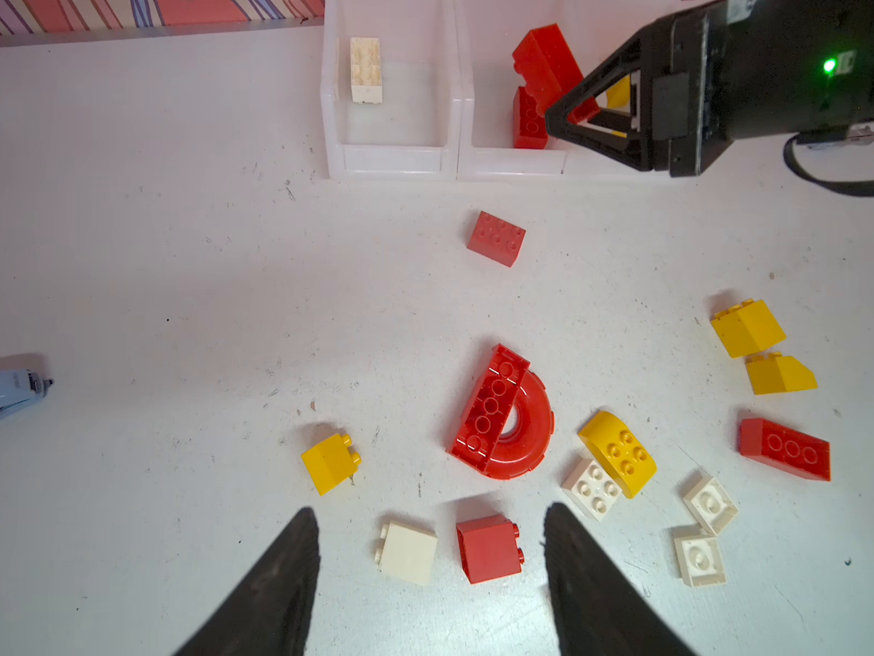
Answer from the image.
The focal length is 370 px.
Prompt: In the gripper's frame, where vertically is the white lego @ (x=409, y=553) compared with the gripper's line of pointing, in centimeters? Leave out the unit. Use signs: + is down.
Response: +17.9

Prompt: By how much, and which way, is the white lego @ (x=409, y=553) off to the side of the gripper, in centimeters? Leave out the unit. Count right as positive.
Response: -1.3

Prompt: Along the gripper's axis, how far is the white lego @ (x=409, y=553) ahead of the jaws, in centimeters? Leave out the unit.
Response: 10.9

